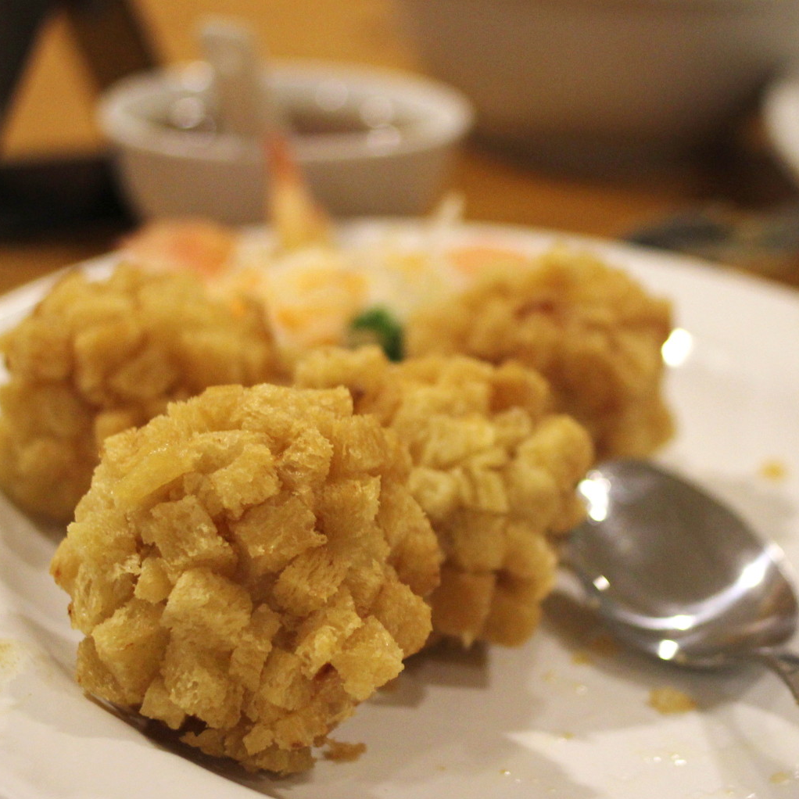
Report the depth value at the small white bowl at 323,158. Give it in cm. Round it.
34
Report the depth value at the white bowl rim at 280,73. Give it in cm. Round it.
39
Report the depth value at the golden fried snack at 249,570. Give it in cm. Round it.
20
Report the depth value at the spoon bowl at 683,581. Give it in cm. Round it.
24
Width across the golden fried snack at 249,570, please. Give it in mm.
50
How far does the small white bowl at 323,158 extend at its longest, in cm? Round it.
8
